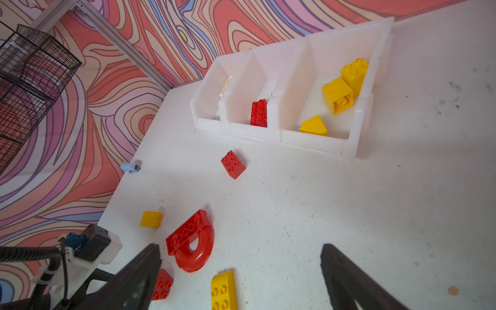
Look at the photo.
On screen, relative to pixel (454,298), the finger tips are higher.
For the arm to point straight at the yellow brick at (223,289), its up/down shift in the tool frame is 18.8 centimetres down.
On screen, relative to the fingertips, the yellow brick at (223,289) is lower.
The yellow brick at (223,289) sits 20.6 centimetres from the gripper's fingertips.
